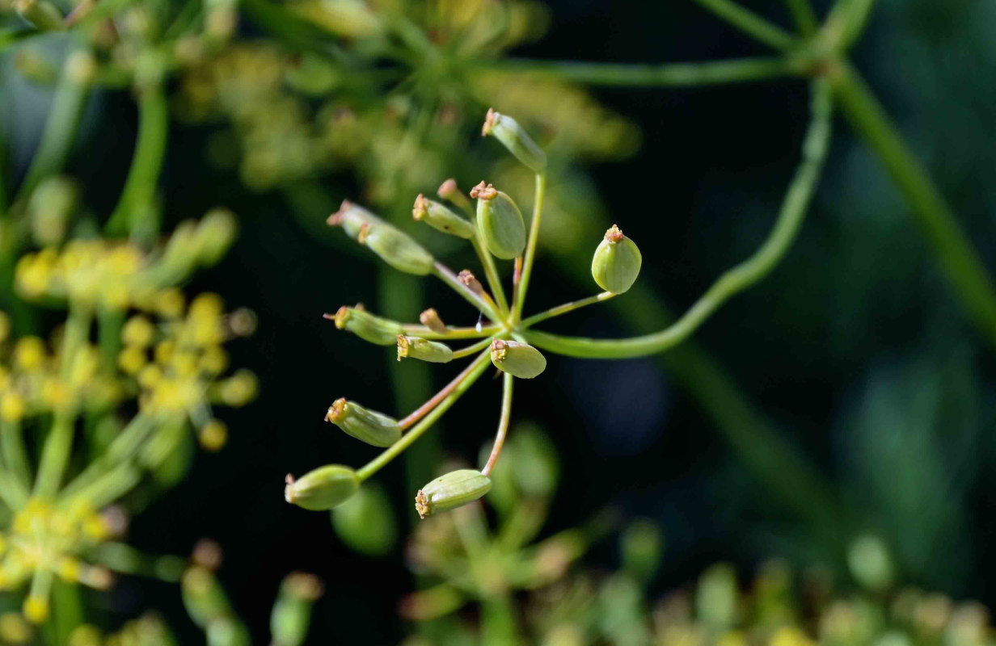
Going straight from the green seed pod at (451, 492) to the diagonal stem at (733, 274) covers 4cm.
